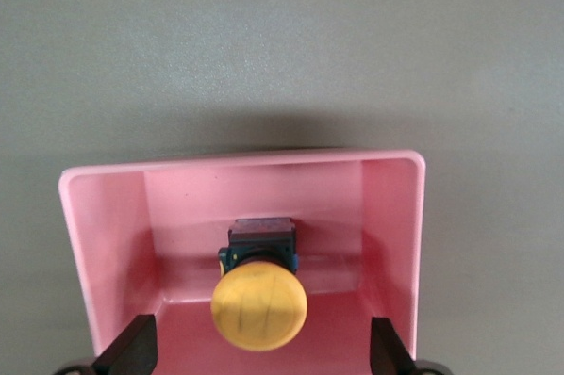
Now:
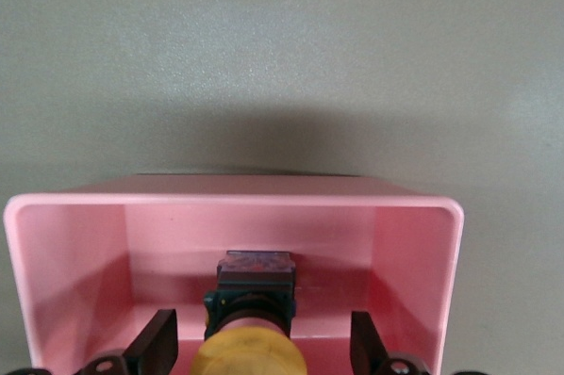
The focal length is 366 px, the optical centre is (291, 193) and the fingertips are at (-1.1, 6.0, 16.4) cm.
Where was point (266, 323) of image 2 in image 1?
[271, 263]
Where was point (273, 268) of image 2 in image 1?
[275, 228]
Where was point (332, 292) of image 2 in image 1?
[330, 255]
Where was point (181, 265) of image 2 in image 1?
[197, 236]
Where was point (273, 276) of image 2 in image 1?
[275, 234]
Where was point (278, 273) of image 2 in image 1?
[280, 232]
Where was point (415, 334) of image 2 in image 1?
[398, 275]
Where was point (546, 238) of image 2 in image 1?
[516, 193]
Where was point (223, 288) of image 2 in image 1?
[234, 245]
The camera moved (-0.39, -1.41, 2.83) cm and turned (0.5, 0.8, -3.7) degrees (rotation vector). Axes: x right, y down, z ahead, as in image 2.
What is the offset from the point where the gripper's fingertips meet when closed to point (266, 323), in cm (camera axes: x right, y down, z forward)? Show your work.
In image 1: (271, 263)
Lens distortion: small
With the camera's turn undone = (271, 263) rotated by (-0.5, -0.8, 3.7) degrees = (261, 265)
Disparity in y = 265 − 323 = -58 px
Pixels from centre = 265 − 193 = 72 px
Depth = (focal length × move down − pixels from centre × move ahead) ÷ disparity = (366 × (-1.41) − 72 × 2.83) ÷ (-58) = (-516.06 − 203.76) ÷ (-58) = -719.82 ÷ (-58) = 12.4 cm
Right of the camera = (x − centre x) × depth ÷ focal length = (266 − 291) × 12.4 ÷ 366 = -0.8 cm
Down from the camera = (y − centre y) × depth ÷ focal length = (323 − 193) × 12.4 ÷ 366 = 4.4 cm
Offset = (right, down, depth) − fingertips = (-0.8, 4.4, 12.4) − (-1.1, 6.0, 16.4) = (0.3, -1.6, -4.0) cm
Would closing now pinch that exact spot? no
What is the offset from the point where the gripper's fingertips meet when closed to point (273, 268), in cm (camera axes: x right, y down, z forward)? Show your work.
In image 1: (275, 228)
Lens distortion: small
With the camera's turn undone = (275, 228) rotated by (-0.5, -0.8, 3.7) degrees = (268, 230)
Disparity in y = 230 − 268 = -38 px
Pixels from centre = 230 − 193 = 37 px
Depth = (focal length × move down − pixels from centre × move ahead) ÷ disparity = (366 × (-1.41) − 37 × 2.83) ÷ (-38) = (-516.06 − 104.71) ÷ (-38) = -620.77 ÷ (-38) = 16.3 cm
Right of the camera = (x − centre x) × depth ÷ focal length = (273 − 291) × 16.3 ÷ 366 = -0.8 cm
Down from the camera = (y − centre y) × depth ÷ focal length = (268 − 193) × 16.3 ÷ 366 = 3.3 cm
Offset = (right, down, depth) − fingertips = (-0.8, 3.3, 16.3) − (-1.1, 6.0, 16.4) = (0.3, -2.7, -0.1) cm
Would closing now pinch that exact spot? no
